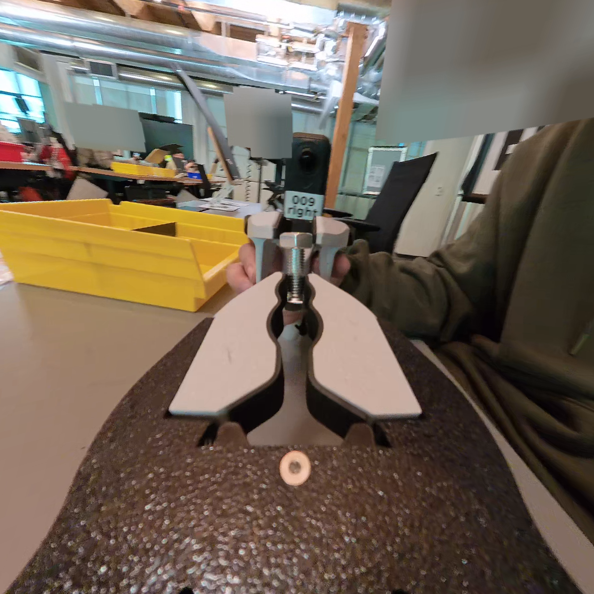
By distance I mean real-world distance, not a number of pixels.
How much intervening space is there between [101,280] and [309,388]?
14.58 inches

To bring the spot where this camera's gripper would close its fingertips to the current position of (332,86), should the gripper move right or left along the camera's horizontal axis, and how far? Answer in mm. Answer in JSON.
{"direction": "right", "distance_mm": 649}

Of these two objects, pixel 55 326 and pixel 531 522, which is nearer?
pixel 531 522

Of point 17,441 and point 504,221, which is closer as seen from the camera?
point 17,441

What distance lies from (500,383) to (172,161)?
4.384 m

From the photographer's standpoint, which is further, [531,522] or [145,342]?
[145,342]

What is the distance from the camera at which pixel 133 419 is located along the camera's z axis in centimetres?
6.1

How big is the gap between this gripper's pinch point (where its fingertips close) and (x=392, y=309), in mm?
234

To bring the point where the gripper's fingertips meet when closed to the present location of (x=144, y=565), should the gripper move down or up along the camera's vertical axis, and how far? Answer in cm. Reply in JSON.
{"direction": "down", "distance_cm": 5.2}

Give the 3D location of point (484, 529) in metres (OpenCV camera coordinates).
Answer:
(0.031, 0.039, 0.041)

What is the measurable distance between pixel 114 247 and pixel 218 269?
0.404 feet

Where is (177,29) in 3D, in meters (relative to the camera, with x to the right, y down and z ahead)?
(-1.996, -4.453, 4.150)

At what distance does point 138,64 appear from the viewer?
487.7 centimetres

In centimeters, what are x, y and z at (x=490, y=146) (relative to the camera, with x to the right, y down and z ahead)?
(49.9, -38.6, 64.1)

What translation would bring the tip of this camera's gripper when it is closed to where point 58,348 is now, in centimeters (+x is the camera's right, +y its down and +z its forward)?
(-23.6, 6.2, 10.4)

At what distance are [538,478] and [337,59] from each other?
5.311 meters

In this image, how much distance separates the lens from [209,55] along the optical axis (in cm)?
447.2

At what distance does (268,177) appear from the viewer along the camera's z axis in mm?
4435

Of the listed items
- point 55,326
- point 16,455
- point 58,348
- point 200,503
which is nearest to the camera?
point 200,503

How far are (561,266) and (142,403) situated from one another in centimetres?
32.8

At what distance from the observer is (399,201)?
1171mm

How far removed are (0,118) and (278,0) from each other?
18.816 feet

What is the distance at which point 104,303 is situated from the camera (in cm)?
33.2

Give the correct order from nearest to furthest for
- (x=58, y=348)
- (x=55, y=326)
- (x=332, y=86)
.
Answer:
(x=58, y=348)
(x=55, y=326)
(x=332, y=86)

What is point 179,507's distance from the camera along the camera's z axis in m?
0.044

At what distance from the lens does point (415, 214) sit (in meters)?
3.890

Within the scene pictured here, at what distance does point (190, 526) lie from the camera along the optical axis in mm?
42
